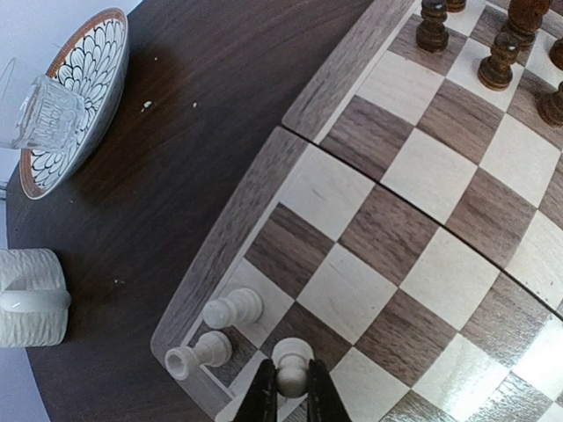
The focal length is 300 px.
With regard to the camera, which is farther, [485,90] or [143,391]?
[143,391]

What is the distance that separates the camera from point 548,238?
8.6 centimetres

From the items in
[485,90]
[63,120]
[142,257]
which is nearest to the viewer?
[485,90]

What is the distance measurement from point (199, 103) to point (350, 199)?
0.133m

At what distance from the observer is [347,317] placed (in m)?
0.112

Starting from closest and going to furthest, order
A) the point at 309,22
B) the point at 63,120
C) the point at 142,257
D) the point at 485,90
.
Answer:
the point at 485,90, the point at 309,22, the point at 142,257, the point at 63,120

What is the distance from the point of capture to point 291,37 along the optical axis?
16.8 cm

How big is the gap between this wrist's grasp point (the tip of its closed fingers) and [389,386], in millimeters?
42

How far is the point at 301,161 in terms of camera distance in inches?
4.99

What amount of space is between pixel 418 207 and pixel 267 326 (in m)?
0.080

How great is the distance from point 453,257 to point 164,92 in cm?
22.2

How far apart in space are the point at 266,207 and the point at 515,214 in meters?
0.105

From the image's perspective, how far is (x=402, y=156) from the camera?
11.2 cm

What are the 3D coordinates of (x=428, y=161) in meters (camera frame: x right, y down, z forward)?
(0.055, -0.023, 0.108)

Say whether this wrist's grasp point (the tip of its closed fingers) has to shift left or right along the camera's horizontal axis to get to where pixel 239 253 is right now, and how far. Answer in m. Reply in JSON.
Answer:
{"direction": "left", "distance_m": 0.024}

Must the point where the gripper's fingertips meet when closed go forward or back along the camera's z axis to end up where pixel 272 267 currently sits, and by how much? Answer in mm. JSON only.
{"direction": "forward", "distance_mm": 33}

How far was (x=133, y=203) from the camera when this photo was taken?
19.9cm

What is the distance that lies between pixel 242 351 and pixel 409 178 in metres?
0.105

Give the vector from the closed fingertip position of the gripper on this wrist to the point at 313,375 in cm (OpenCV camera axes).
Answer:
(0.6, -0.6, -1.3)

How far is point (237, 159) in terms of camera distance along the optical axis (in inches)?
6.66

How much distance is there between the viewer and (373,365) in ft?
0.347

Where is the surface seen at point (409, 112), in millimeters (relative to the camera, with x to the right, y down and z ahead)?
(50, -45, 112)

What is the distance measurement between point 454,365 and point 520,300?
36mm

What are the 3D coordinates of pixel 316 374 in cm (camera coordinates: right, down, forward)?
(0.8, 4.7, 8.1)

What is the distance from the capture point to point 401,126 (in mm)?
113

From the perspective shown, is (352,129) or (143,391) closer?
(352,129)

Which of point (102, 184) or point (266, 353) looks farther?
point (102, 184)
